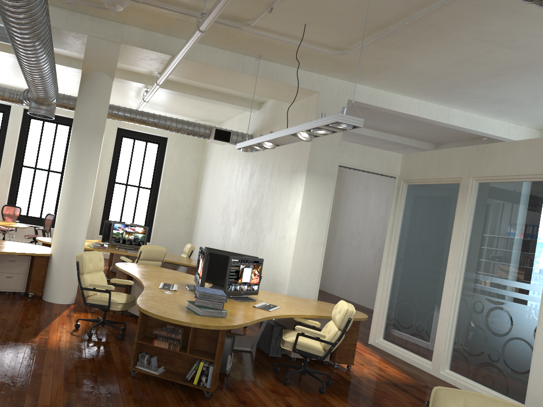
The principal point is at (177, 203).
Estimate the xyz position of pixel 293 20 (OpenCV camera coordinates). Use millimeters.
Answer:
(1508, -2383, 6115)

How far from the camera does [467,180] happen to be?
688cm

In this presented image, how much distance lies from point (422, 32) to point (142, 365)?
5.19 metres

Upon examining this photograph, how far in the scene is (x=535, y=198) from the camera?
591 centimetres

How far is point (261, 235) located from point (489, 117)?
4739 mm

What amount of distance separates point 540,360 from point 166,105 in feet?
30.6

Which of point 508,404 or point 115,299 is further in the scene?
point 115,299

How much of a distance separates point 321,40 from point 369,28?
728 millimetres

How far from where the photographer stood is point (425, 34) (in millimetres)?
5888

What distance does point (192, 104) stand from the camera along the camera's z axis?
1175 centimetres

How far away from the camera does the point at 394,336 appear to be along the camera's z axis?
790 centimetres

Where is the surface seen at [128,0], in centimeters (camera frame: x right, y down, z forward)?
(-64, -263, 607)

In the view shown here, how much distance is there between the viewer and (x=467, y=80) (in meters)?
7.15

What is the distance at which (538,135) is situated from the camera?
9.00 meters

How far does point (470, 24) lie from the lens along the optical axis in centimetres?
545

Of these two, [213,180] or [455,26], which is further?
[213,180]

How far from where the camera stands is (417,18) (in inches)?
213

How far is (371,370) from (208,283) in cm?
257

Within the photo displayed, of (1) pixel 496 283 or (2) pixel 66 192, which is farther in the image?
(2) pixel 66 192

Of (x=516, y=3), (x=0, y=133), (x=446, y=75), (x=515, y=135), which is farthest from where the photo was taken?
(x=0, y=133)

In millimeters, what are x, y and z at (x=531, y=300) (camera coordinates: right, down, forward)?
(4321, 1188, 5739)

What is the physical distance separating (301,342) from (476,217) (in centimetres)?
349

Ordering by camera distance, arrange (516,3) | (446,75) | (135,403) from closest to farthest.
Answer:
(135,403) → (516,3) → (446,75)
